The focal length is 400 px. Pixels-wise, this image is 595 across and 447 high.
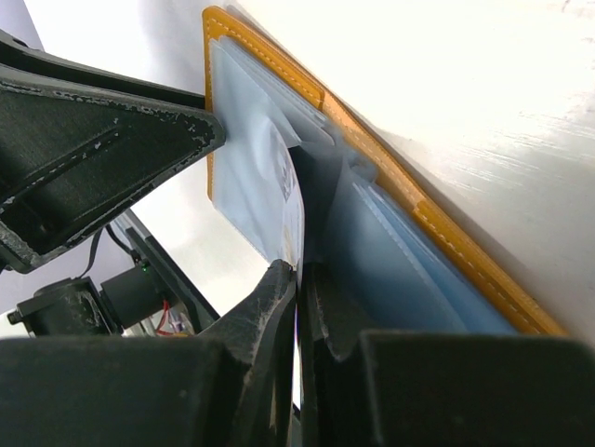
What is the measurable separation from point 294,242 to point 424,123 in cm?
5.5

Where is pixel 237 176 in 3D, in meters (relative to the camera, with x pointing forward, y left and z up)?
(0.176, 0.026, 0.021)

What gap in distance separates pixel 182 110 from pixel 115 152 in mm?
29

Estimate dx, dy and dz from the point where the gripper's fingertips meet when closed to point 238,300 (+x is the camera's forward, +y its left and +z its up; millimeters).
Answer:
(134, 42, -36)

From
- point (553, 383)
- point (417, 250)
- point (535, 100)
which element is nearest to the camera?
point (553, 383)

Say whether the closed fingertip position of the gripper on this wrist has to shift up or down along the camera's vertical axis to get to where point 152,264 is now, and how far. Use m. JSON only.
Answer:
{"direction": "down", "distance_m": 0.031}

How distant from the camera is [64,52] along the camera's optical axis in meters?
0.42

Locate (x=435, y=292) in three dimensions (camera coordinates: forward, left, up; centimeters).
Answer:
(10.2, -3.6, -1.8)

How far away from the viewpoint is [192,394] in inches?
1.39

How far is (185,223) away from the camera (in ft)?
1.03

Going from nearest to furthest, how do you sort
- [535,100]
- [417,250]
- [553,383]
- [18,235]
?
[553,383], [535,100], [417,250], [18,235]

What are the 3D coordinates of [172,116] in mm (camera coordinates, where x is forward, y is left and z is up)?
(150, 47, 40)

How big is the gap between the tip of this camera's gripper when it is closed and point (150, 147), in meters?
0.07

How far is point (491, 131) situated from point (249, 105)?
0.09 meters

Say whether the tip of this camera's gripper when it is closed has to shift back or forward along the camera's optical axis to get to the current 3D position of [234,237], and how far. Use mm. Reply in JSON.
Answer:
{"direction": "forward", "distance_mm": 87}

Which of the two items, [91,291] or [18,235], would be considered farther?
[91,291]

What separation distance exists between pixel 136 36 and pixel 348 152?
180mm

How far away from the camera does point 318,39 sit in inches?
4.44

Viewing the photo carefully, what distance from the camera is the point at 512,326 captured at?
0.305 feet

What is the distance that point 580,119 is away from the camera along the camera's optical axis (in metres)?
0.07

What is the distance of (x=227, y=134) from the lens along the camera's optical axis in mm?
168

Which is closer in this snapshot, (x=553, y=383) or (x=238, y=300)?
(x=553, y=383)

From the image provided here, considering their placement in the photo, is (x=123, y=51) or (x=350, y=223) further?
(x=123, y=51)

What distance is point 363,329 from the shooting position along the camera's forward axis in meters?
0.09

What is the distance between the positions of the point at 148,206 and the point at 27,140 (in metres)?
0.28

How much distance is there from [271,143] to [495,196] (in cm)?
7.8

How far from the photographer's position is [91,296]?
444 mm
